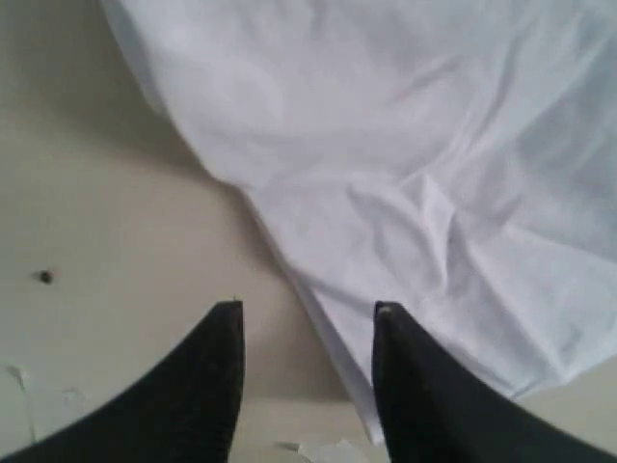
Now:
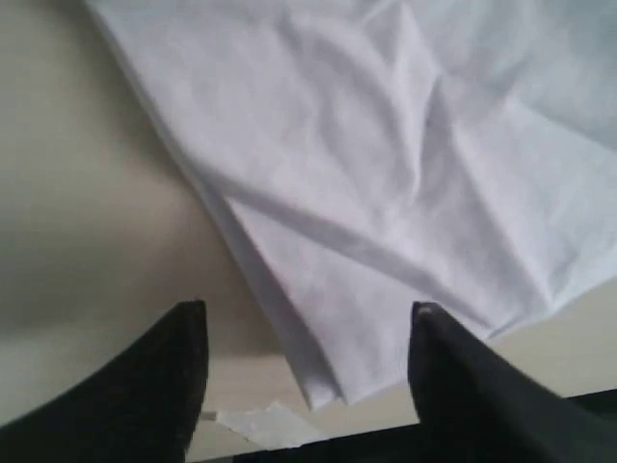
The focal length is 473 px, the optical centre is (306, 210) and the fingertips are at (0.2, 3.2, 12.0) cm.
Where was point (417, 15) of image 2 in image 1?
[437, 179]
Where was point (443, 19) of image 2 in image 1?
[455, 179]
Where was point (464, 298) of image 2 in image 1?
[488, 365]
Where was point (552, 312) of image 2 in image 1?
[566, 380]
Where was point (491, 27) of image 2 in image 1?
[490, 181]
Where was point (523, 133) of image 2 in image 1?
[523, 246]
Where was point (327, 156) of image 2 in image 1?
[379, 264]
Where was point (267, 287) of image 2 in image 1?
[339, 351]
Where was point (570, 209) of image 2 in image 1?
[571, 300]
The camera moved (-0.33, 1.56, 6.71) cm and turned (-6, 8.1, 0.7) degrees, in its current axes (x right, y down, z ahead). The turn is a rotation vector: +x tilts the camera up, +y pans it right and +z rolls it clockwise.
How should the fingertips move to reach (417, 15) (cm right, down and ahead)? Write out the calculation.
Match in image 1: (437, 179)
Lens distortion: small
Without the rotation = (437, 179) rotated by (6, -8.1, -0.7) degrees = (368, 129)
Disparity in y = 129 - 15 = 114 px
Pixels from centre = 129 - 210 = -81 px
Depth = (focal length · move down - pixels from centre · move ahead) / disparity = (473 · 1.56 - (-81) · 6.71) / 114 = (737.88 - (-543.51)) / 114 = 1281.39 / 114 = 11.2 cm
Right of the camera = (x - centre x) · depth / focal length = (417 - 306) · 11.2 / 473 = 2.6 cm
Down from the camera = (y - centre y) · depth / focal length = (15 - 210) · 11.2 / 473 = -4.6 cm
Offset = (right, down, depth) - fingertips = (2.6, -4.6, 11.2) - (0.2, 3.2, 12.0) = (2.4, -7.8, -0.8) cm
Is that point where the fingertips would close? no
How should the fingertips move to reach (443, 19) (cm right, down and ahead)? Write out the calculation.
Match in image 1: (455, 179)
Lens distortion: small
Without the rotation = (455, 179) rotated by (6, -8.1, -0.7) degrees = (385, 129)
Disparity in y = 129 - 19 = 110 px
Pixels from centre = 129 - 210 = -81 px
Depth = (focal length · move down - pixels from centre · move ahead) / disparity = (473 · 1.56 - (-81) · 6.71) / 110 = (737.88 - (-543.51)) / 110 = 1281.39 / 110 = 11.6 cm
Right of the camera = (x - centre x) · depth / focal length = (443 - 306) · 11.6 / 473 = 3.4 cm
Down from the camera = (y - centre y) · depth / focal length = (19 - 210) · 11.6 / 473 = -4.7 cm
Offset = (right, down, depth) - fingertips = (3.4, -4.7, 11.6) - (0.2, 3.2, 12.0) = (3.2, -7.9, -0.4) cm
Is that point where the fingertips would close? no
